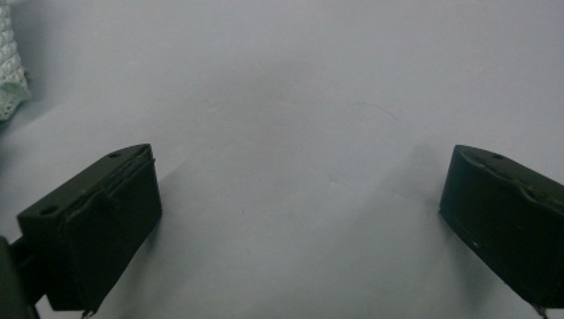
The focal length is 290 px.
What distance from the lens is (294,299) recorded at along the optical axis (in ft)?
0.27

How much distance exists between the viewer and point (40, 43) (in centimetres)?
11.9

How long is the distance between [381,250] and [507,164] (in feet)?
0.13

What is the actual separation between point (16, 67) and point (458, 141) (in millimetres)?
165

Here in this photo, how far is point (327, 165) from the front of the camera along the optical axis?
9.9cm

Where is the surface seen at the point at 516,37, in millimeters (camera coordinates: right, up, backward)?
(104, 53, -126)

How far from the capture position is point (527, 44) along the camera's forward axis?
124 millimetres

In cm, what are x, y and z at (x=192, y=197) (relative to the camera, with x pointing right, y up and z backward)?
(-2.9, -1.3, -9.4)

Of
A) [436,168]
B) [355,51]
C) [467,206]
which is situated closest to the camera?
[467,206]

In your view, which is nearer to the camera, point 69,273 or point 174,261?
point 69,273

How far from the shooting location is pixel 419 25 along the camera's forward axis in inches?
5.02

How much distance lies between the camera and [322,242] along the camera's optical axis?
3.49 inches

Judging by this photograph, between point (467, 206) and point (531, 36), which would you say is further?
point (531, 36)

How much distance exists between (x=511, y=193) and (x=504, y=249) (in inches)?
0.54

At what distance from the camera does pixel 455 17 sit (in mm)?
130

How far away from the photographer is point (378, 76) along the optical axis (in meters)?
0.12

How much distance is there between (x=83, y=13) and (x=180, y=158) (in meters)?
0.09

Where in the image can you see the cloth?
[9, 63]
